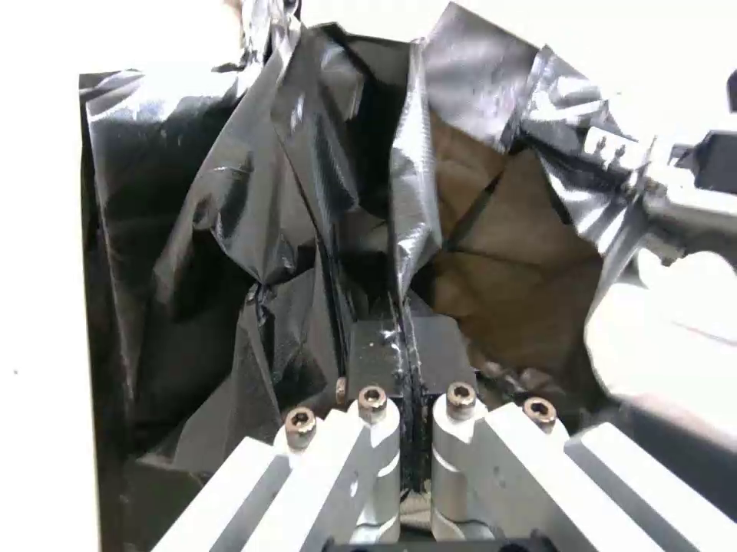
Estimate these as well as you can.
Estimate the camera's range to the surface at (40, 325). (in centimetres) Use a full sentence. From the viewpoint of this photo, the surface at (40, 325) is 27 cm away.
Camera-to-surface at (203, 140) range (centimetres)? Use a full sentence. The depth of the surface at (203, 140) is 28 cm.
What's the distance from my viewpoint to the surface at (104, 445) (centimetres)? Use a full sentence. By my estimate, the surface at (104, 445) is 31 cm from the camera.
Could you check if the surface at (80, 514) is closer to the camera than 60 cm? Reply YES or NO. YES
